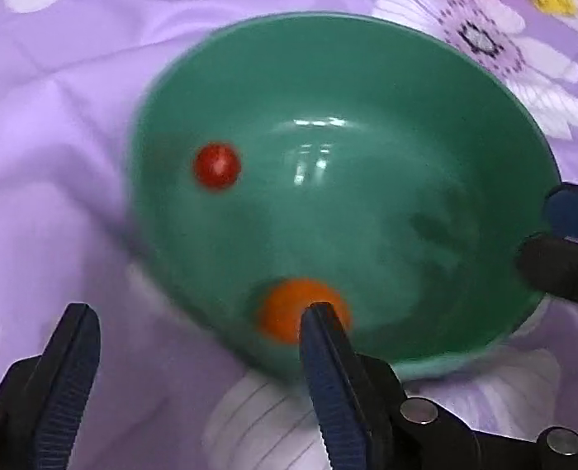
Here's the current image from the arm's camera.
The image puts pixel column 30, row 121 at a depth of 287 mm.
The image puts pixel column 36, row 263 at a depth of 225 mm.
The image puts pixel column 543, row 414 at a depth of 235 mm.
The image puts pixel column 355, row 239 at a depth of 286 mm.
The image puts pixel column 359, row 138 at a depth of 317 mm.
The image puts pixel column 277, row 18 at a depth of 264 mm.
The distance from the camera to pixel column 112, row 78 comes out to 312 mm.
